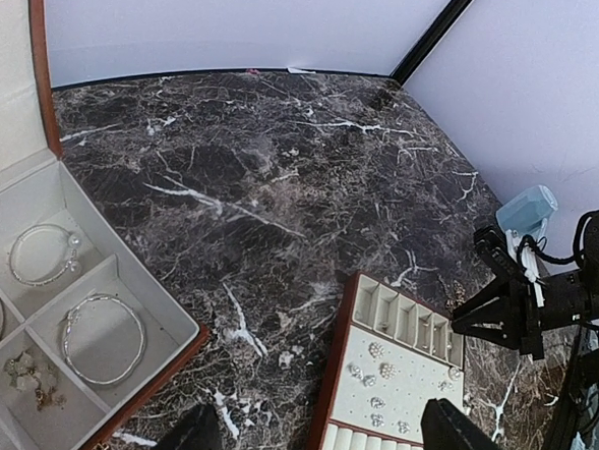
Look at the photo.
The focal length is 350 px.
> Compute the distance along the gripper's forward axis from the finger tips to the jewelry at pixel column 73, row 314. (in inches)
4.0 in
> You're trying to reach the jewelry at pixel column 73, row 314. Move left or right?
Left
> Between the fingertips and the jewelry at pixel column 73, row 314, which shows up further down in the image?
The fingertips
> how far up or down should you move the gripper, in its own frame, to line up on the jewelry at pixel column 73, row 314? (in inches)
1.9 in down
